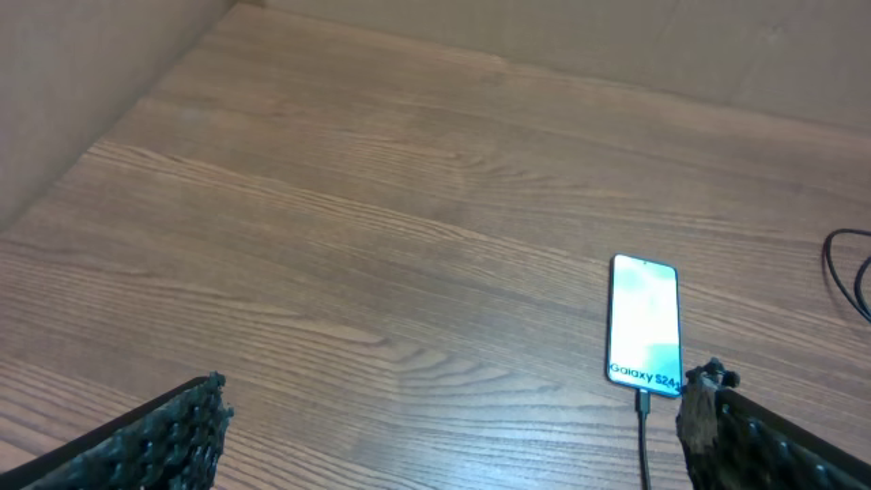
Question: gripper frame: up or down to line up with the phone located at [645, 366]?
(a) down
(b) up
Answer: (a) down

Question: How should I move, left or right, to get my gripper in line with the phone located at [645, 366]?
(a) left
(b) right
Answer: (b) right

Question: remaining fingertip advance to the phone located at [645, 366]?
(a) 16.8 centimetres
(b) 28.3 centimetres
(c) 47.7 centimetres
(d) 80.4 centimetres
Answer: (b) 28.3 centimetres

